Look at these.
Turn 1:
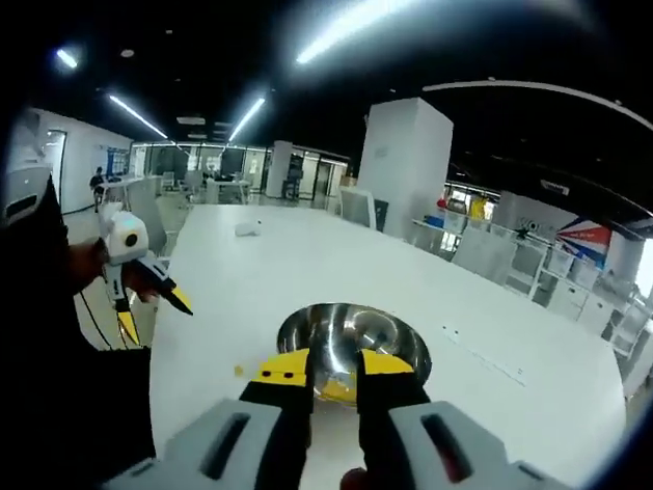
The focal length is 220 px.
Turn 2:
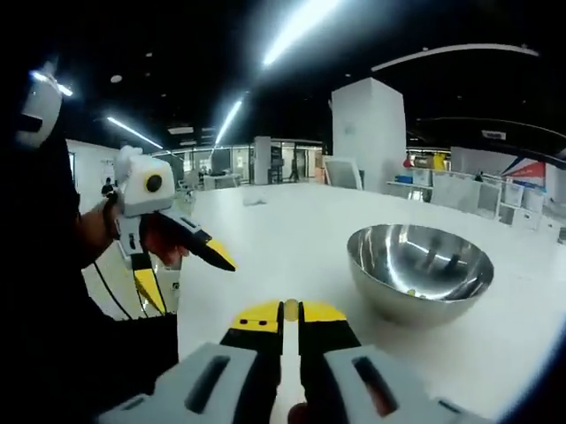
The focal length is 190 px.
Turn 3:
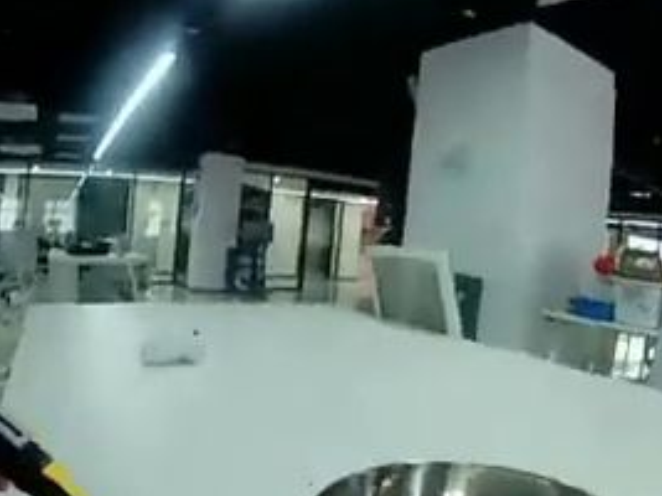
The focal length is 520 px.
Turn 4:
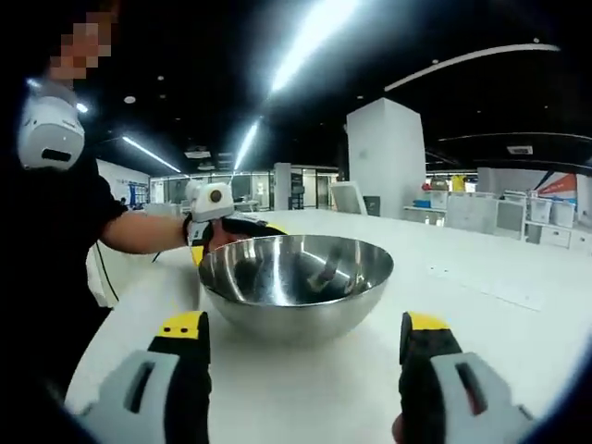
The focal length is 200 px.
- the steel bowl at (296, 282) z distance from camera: 0.23 m.
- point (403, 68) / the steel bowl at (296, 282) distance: 3.16 m.
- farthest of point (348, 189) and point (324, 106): Point (324, 106).
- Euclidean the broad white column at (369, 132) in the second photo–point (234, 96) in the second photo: 3.06 m.
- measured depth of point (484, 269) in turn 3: 3.17 m.
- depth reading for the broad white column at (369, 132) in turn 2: 2.69 m.
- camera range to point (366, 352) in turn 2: 0.05 m.
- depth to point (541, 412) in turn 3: 0.78 m.
